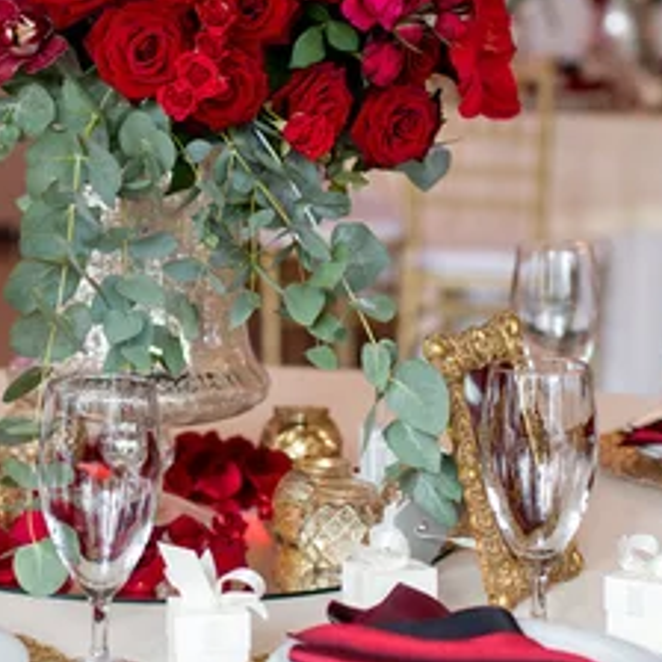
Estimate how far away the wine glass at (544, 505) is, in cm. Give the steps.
Edges: (531, 363), (544, 617)
Actual size ≈ 15.4 cm
Size in the image = √((544 − 531)² + (617 − 363)²) = 254 px
Focal length ≈ 2110 px
Depth = focal length × actual size ÷ size in the image = 2110 × 15.4 ÷ 254 = 127.9 cm
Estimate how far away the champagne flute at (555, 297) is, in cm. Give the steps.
Edges: (555, 245), (555, 363)
Actual size ≈ 11.5 cm
Size in the image = 363 − 245 = 118 px
Depth = focal length × actual size ÷ size in the image = 2110 × 11.5 ÷ 118 = 205.6 cm
